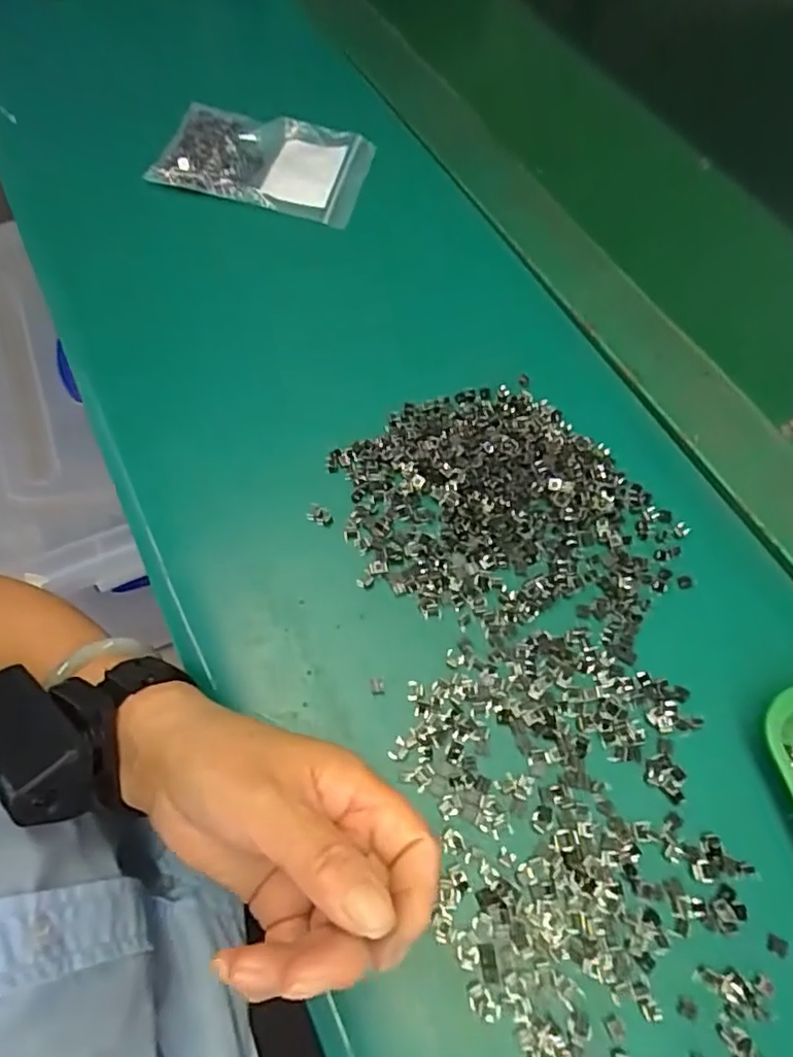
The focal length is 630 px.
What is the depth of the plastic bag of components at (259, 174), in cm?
46.6
